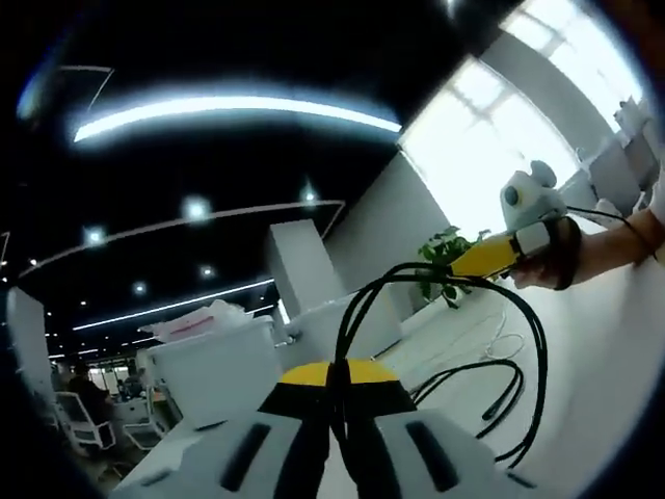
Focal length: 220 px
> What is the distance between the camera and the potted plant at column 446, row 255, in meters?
It's about 0.884 meters away.
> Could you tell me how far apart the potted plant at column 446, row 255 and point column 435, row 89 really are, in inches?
roughly 103.7 inches
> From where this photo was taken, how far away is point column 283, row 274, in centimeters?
It's 320.6 centimeters away.
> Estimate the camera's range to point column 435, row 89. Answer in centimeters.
It's 210.4 centimeters away.
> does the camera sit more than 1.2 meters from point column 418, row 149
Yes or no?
yes
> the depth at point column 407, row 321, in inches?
Looks like 46.1 inches.
